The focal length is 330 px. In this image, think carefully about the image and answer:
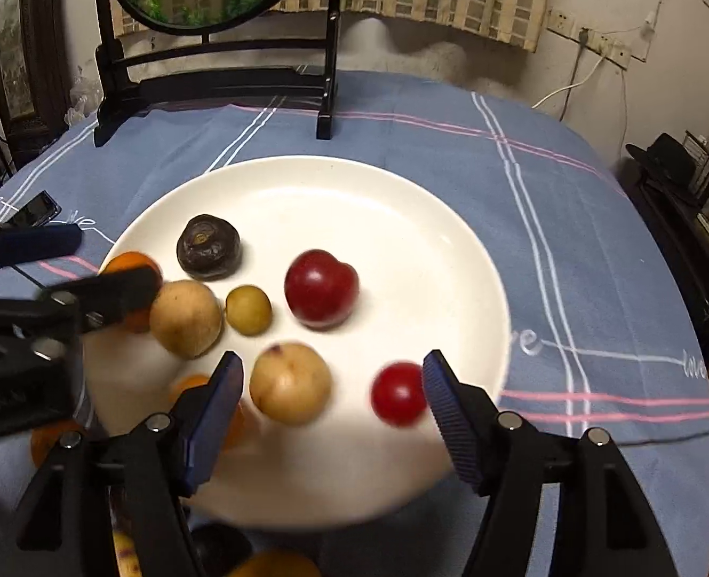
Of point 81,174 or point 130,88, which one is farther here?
point 130,88

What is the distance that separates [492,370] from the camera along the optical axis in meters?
0.157

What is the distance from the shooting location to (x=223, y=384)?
0.304ft

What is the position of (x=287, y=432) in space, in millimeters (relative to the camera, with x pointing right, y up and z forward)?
(-33, -74, 154)

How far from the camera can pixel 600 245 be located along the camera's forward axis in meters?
0.257

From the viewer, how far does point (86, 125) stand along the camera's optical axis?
0.347m

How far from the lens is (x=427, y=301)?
0.675 feet

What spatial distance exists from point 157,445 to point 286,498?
0.084 meters

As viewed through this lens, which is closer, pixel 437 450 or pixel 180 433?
pixel 180 433

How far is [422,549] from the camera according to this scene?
0.121 metres

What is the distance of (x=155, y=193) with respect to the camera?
26.1 cm

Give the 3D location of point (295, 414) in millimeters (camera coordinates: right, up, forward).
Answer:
(-27, -58, 142)

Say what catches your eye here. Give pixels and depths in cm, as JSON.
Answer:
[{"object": "white plate", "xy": [339, 190], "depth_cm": 25.0}, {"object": "small red fruit", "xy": [399, 393], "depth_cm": 14.5}, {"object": "dark purple fruit", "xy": [208, 247], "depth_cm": 19.3}, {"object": "black stand", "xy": [219, 86], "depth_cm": 35.6}, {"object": "small yellow-green fruit", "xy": [248, 309], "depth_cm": 17.0}, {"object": "large red plum", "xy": [321, 288], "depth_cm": 16.7}]

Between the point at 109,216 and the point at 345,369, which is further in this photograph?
the point at 109,216

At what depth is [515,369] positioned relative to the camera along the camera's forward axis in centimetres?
18.2

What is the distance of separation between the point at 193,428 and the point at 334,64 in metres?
0.401

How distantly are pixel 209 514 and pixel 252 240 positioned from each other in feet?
0.589

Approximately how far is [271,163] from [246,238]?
0.068 m
